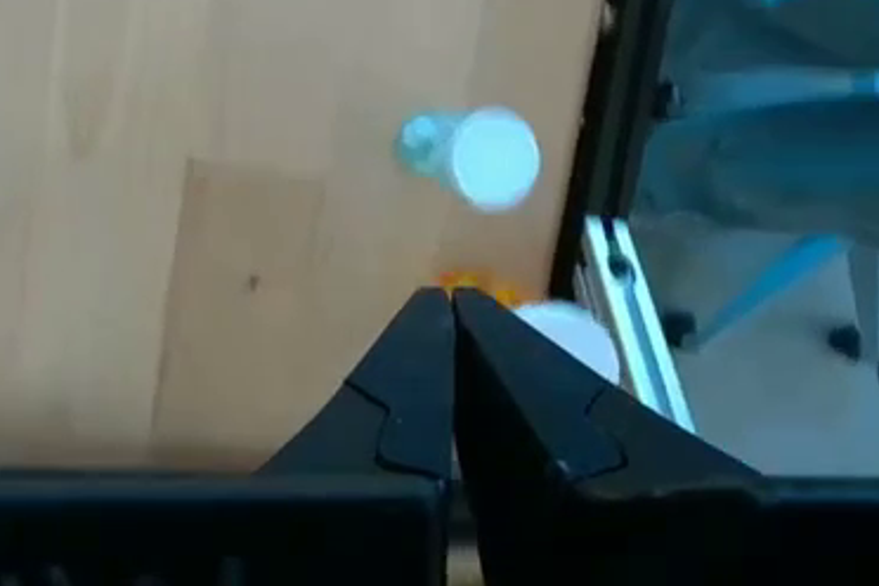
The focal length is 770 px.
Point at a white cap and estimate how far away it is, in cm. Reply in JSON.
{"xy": [492, 147], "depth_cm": 21.7}
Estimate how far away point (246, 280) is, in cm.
26.9
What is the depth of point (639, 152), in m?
0.30
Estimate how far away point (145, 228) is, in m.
0.26
